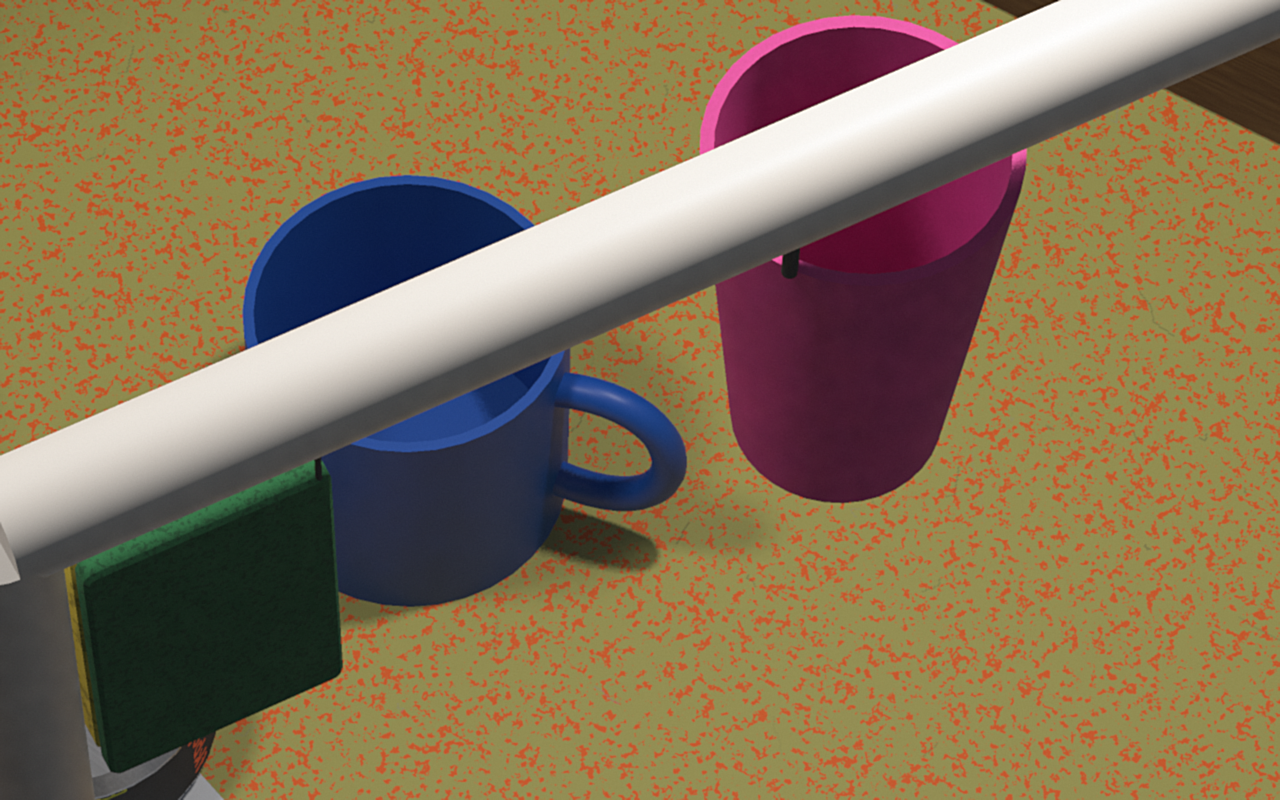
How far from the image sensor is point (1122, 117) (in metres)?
1.633

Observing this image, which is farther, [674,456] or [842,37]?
[674,456]

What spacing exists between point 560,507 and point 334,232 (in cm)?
10.4

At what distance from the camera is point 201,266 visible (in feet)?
5.241

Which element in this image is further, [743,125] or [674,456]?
[674,456]

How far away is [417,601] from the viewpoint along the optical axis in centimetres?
153.7

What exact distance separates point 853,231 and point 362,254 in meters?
0.329

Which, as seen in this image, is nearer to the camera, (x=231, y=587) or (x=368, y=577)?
(x=231, y=587)

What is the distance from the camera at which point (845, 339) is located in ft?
3.830

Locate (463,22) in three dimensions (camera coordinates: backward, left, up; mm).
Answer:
(-1646, 53, 114)

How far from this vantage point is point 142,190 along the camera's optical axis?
5.286 feet

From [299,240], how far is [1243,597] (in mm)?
285

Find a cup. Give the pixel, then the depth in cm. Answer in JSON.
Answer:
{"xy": [844, 341], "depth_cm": 116.8}

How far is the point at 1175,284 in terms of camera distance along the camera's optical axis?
160.2 cm

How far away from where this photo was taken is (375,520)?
1.500 metres

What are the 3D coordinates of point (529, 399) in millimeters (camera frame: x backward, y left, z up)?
(-1477, 30, 0)

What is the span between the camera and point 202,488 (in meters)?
1.073

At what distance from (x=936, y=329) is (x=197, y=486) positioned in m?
0.184
